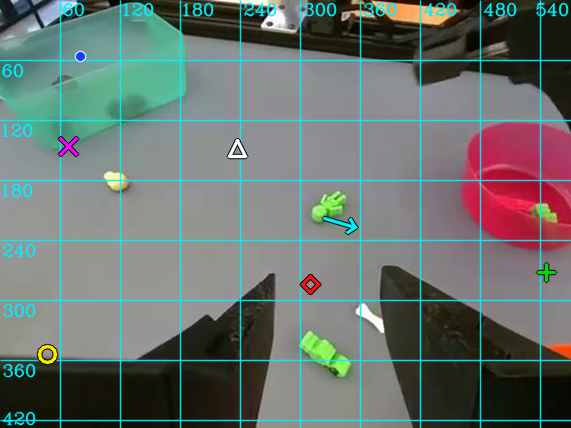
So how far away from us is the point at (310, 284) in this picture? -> Approximately 11.4 inches.
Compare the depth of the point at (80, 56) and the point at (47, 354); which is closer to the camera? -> The point at (47, 354).
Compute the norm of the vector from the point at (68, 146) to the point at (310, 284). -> Approximately 11.5 inches.
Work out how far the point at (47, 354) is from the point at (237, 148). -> Approximately 9.4 inches.
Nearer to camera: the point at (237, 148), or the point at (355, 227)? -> The point at (355, 227).
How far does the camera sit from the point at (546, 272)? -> Approximately 11.6 inches.
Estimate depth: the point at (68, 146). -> Approximately 15.6 inches.
